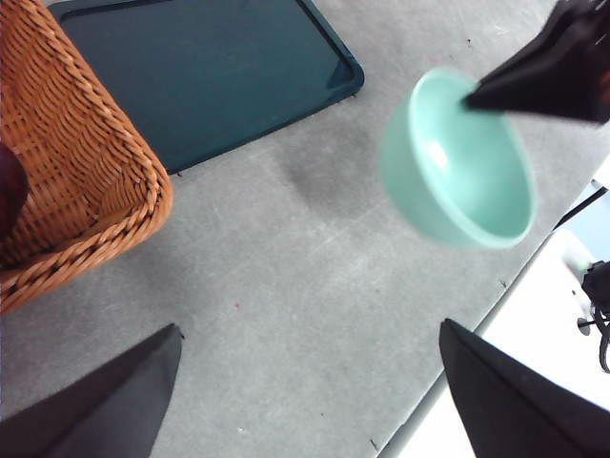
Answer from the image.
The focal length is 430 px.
Compute the distance along the gripper's forward axis from the finger tips to the wicker basket located at (100,188). (in cm) Roughly is fine.
Answer:
16
whats the distance gripper tips -> the bowl located at (456,174)
(in cm) Roughly is fine.
Answer:
24
How far must the jaws travel forward to reach the level of the red apple-like fruit located at (13,178)? (in cm) Roughly is fine.
Answer:
11
Which way, up or down in its own camera frame, should the end effector shift to point directly at the red apple-like fruit located at (13,178)?
Answer:
up
Estimate the left/right move needed to align the gripper with the wicker basket located at (100,188). (in cm) Roughly is fine.
Answer:
left by 14
